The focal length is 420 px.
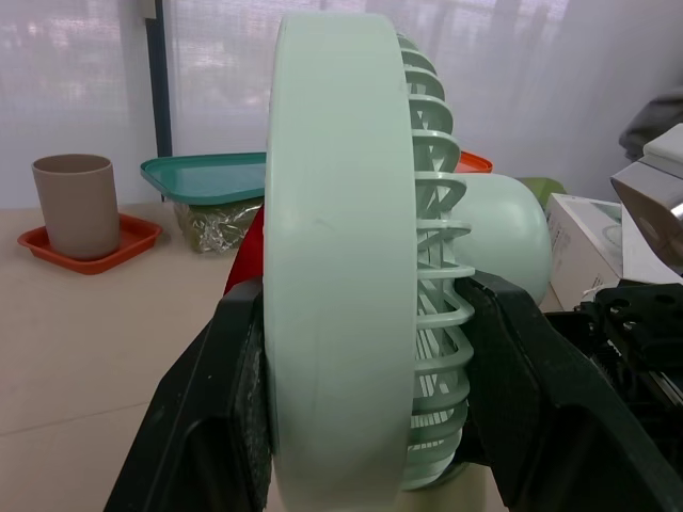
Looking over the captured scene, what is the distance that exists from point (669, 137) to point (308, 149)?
112 mm

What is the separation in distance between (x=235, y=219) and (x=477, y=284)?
42.7 centimetres

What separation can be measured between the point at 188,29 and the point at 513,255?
0.694 metres

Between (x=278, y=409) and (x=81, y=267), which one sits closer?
(x=278, y=409)

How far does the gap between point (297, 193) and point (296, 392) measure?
0.032m

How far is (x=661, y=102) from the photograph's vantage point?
807 mm

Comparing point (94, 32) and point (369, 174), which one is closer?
point (369, 174)

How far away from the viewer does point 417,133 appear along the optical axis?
0.271 ft

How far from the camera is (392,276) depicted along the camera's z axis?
0.065 meters

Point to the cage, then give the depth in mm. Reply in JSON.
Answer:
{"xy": [352, 267], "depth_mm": 65}

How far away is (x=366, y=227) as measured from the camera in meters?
0.066

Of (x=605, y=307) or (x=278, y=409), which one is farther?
(x=605, y=307)

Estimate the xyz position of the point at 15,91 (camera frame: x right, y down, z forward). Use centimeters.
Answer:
(-46.2, -23.2, 58.3)

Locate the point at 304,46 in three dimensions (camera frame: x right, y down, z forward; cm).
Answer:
(-0.7, -4.1, 8.1)

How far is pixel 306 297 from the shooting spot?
6.5cm

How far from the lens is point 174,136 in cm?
70.5

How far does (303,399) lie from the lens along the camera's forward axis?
0.219 feet

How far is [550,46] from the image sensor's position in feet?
3.006
